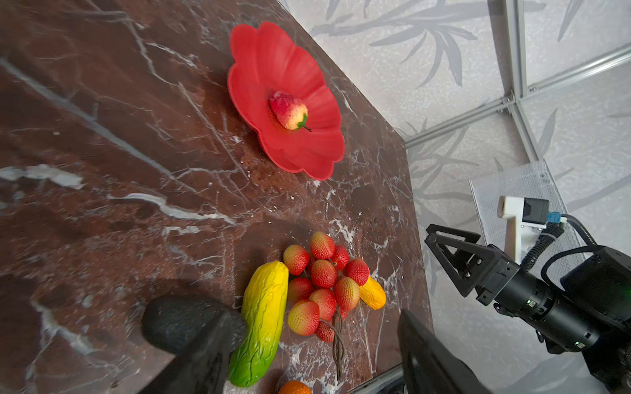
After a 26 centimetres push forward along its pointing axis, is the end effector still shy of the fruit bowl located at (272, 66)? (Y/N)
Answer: Y.
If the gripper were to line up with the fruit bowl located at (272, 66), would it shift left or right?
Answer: Left.
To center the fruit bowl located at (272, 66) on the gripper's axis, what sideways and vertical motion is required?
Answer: Left by 6.7 centimetres, then up by 10.5 centimetres.
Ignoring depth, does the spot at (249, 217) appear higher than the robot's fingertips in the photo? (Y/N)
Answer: Y.
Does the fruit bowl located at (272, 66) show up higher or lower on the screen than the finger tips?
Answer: Higher.
